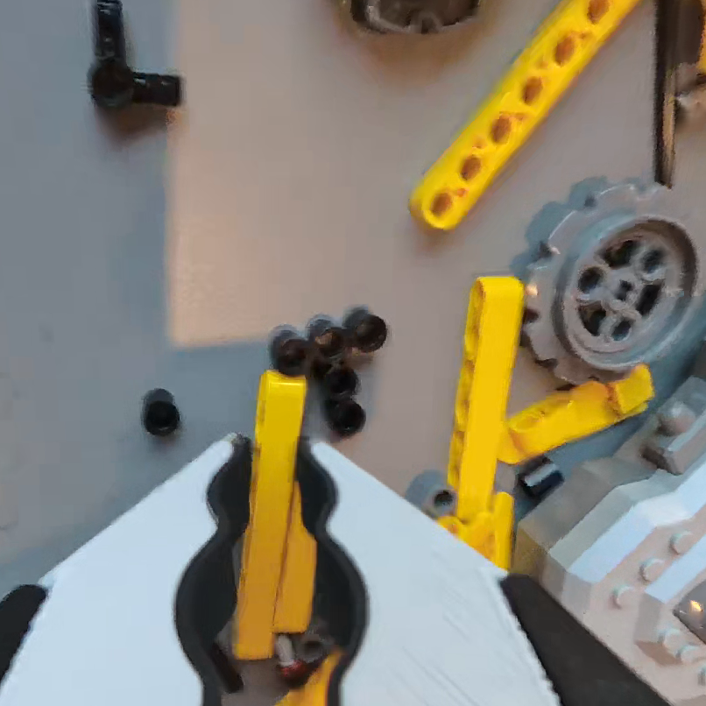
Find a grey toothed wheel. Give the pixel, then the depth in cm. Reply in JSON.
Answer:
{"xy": [615, 296], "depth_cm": 16.0}

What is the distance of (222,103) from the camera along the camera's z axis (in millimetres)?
136

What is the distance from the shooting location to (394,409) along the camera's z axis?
161 mm

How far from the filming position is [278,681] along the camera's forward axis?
17.0 centimetres

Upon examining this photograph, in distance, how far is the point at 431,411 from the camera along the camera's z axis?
16.4 centimetres

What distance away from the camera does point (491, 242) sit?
0.159 metres

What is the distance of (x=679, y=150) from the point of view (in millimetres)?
166

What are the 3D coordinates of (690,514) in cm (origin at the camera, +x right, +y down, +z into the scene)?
(6.9, 3.5, 15.0)

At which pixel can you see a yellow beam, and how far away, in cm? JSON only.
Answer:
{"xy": [274, 514], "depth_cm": 15.0}

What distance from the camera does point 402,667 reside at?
7.7 cm

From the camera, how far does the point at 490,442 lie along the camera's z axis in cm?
16.2

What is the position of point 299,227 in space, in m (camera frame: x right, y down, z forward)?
(-0.012, -0.022, 0.145)
